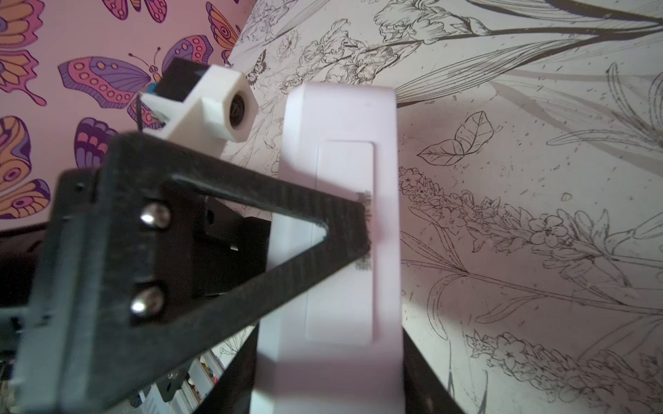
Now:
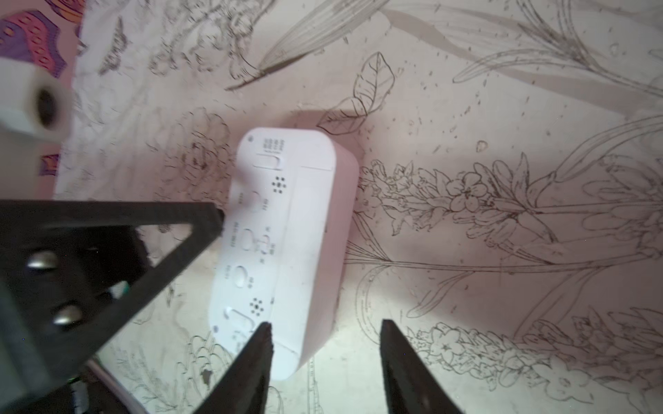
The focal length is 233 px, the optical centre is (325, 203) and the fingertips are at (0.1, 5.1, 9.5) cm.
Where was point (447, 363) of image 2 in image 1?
[508, 369]
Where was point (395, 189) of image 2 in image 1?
[481, 216]
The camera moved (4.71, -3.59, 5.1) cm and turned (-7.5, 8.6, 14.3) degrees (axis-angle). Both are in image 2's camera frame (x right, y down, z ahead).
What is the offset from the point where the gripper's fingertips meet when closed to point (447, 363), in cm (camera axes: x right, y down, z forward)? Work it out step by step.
In image 1: (508, 369)
Lens distortion: small
Without the rotation = (508, 369) rotated by (7.5, -8.6, -14.3) degrees = (473, 276)
Parallax in y = 276 - 363 = -87 px
Pixels from centre = 276 - 203 = 73 px
Depth = (focal length * move down - pixels from centre * move ahead) / parallax = (233 * (-3.59) - 73 * 5.1) / (-87) = (-836.47 - 372.3) / (-87) = -1208.77 / (-87) = 13.9 cm
Right of the camera ≈ 7.3 cm
Down from the camera ≈ 9.0 cm
Offset = (right, down, depth) - fingertips = (7.3, 9.0, 13.9) - (0.1, 5.1, 9.5) = (7.2, 3.9, 4.4) cm
Is that point where the fingertips would close? no
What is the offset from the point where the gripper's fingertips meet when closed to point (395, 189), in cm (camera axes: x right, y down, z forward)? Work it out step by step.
In image 1: (481, 216)
Lens distortion: small
Without the rotation = (481, 216) rotated by (7.5, -8.6, -14.3) degrees = (431, 154)
Parallax in x = 431 - 395 = 36 px
Pixels from centre = 431 - 325 = 106 px
Depth = (focal length * move right - pixels from centre * move ahead) / parallax = (233 * 4.71 - 106 * 5.1) / 36 = (1097.43 - 540.6) / 36 = 556.83 / 36 = 15.5 cm
Right of the camera = (x - centre x) * depth / focal length = (395 - 325) * 15.5 / 233 = 4.7 cm
Down from the camera = (y - centre y) * depth / focal length = (189 - 203) * 15.5 / 233 = -0.9 cm
Offset = (right, down, depth) - fingertips = (4.7, -0.9, 15.5) - (0.1, 5.1, 9.5) = (4.6, -6.0, 6.0) cm
Is that point where the fingertips would close? no
